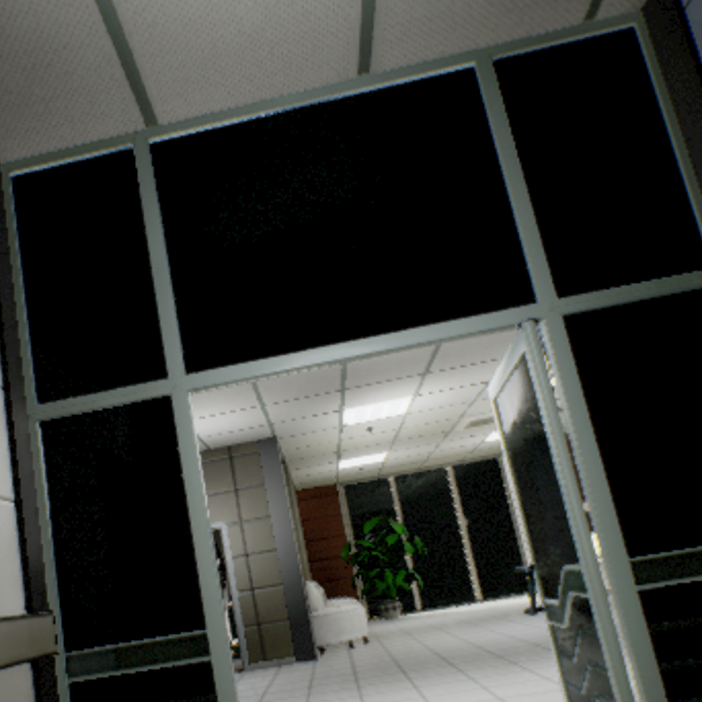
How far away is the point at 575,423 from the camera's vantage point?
2.81 m

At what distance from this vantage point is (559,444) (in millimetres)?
2761

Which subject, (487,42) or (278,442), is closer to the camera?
(487,42)

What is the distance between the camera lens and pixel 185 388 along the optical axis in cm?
281

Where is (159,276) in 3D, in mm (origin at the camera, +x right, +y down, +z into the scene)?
(-881, -322, 2985)

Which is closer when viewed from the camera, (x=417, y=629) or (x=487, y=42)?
(x=487, y=42)

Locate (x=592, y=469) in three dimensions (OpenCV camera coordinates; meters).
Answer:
(0.94, 0.50, 2.75)

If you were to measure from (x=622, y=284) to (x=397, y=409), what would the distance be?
677 cm

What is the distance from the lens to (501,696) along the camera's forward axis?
190 inches

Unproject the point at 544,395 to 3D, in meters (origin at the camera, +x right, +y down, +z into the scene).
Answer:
(0.76, 0.21, 2.83)

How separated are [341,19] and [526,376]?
5.50 ft

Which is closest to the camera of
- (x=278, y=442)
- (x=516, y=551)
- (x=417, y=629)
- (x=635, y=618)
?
(x=635, y=618)

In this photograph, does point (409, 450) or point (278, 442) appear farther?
point (409, 450)

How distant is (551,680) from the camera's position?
5178 mm

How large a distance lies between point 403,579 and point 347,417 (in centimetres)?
722

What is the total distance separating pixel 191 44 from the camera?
9.44ft

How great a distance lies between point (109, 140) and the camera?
3212mm

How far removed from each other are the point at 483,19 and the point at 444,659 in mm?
6143

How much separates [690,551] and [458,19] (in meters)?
2.38

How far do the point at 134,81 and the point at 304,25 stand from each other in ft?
2.46

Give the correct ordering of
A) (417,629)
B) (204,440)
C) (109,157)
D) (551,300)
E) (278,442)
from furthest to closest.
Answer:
(417,629) > (278,442) > (204,440) > (109,157) > (551,300)

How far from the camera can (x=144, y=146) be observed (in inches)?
126

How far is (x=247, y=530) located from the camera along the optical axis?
9.24 m
